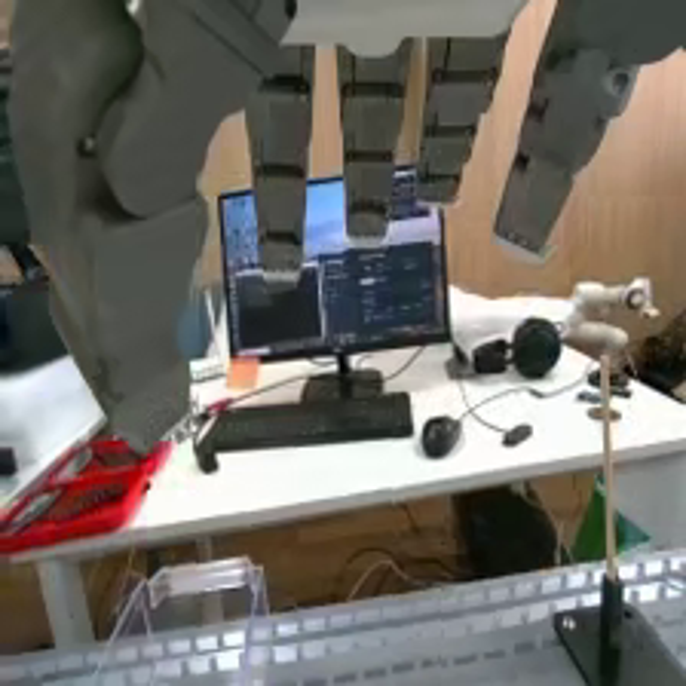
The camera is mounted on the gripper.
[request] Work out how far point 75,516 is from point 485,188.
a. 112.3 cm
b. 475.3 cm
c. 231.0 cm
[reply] c
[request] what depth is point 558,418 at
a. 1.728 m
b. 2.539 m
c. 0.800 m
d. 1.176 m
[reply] c
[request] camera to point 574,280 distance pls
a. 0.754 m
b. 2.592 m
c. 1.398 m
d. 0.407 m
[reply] b
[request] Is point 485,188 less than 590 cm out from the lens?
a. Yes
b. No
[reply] a
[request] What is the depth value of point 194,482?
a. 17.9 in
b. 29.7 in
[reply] b
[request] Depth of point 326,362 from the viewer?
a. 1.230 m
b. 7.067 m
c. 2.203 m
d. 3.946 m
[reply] a
